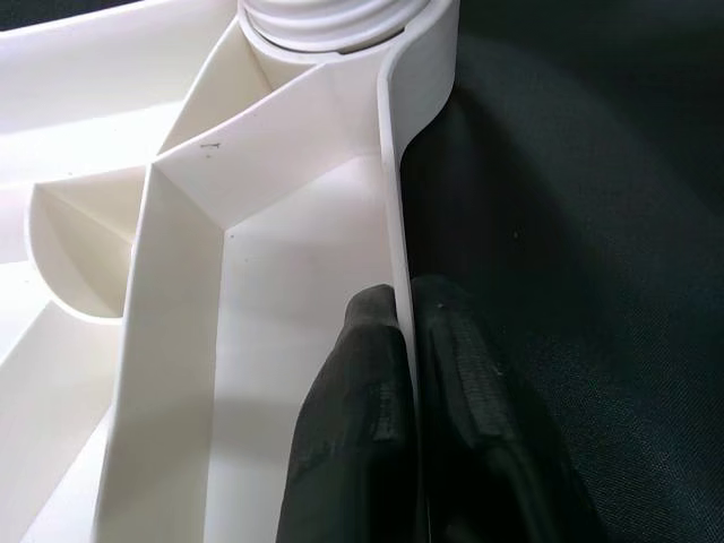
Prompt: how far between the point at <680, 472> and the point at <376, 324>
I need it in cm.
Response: Approximately 8.2cm

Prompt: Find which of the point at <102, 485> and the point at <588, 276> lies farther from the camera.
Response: The point at <588, 276>

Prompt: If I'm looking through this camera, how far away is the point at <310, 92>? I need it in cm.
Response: Approximately 12.8cm

